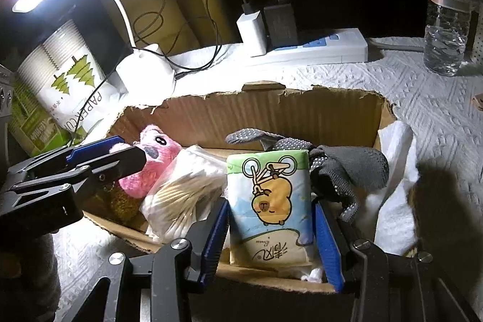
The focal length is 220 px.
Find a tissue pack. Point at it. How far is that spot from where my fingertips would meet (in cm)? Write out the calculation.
Where the fingertips would meet: at (272, 204), depth ≈ 12.9 cm
Tissue pack: at (268, 185), depth ≈ 11.3 cm
Forward = object depth - fingertip depth = 11.3 - 12.9 = -1.6 cm
Right of the fingertips ≈ -0.2 cm
Down from the fingertips ≈ -1.5 cm
Total distance = √(forward² + right² + down²) = √((-1.6)² + (-0.2)² + (-1.5)²) = 2.2 cm
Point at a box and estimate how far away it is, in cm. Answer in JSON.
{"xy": [320, 115], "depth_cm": 17.0}
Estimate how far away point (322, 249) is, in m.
0.09
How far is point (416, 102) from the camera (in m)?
0.22
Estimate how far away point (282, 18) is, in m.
0.26
